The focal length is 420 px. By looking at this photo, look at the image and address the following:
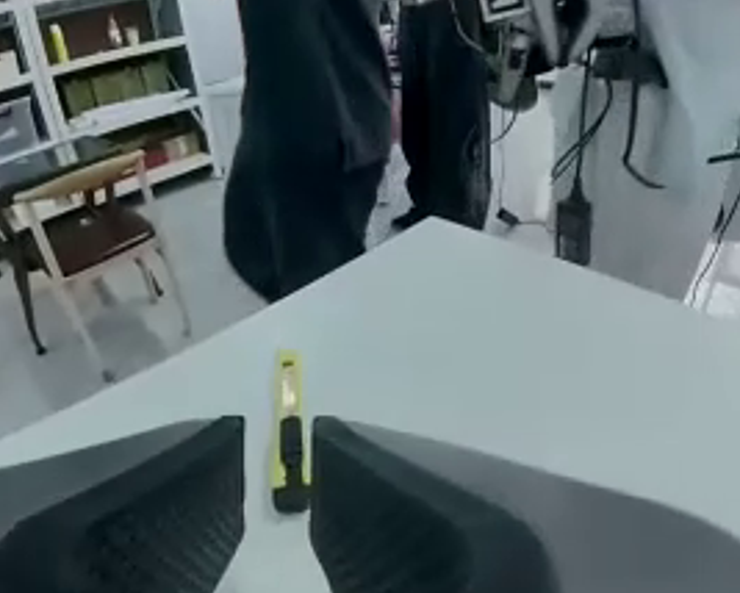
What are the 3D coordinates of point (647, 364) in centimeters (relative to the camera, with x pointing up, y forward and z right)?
(-3.8, 21.0, 14.4)

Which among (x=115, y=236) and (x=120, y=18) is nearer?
(x=115, y=236)

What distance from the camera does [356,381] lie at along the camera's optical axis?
0.718ft

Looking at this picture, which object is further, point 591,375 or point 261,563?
point 591,375

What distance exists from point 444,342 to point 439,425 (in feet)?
0.18

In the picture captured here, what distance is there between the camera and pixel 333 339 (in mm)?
245

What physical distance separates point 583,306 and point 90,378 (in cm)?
151.2

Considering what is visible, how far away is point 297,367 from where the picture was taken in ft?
0.74

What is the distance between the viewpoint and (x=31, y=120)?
1.76 m

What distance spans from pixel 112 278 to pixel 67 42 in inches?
73.38

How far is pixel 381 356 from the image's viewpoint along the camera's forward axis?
23.2 centimetres

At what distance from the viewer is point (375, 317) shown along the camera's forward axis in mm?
257

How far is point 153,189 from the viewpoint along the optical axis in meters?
2.67

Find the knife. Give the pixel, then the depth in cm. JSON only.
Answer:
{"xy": [286, 397], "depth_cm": 20.6}

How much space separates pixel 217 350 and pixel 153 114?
8.884 ft

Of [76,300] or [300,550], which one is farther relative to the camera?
[76,300]

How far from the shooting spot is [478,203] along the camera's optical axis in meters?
1.63

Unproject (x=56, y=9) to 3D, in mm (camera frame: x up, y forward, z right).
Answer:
(1827, 1838, -1982)
